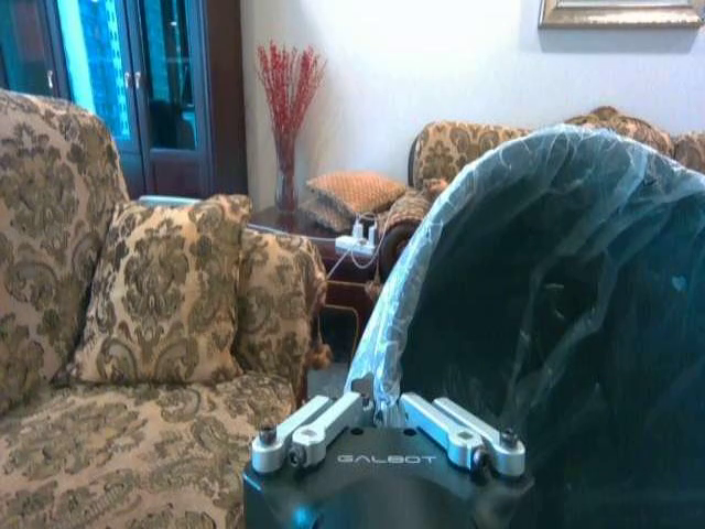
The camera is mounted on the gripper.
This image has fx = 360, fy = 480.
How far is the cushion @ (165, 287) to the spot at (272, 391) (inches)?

13.0 in

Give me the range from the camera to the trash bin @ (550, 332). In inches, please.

10.6 in

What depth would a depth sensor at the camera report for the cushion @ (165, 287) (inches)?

34.9 in

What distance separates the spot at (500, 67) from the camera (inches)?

80.4 in

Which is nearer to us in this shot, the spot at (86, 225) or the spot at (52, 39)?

the spot at (86, 225)

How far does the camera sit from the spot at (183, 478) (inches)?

24.9 in

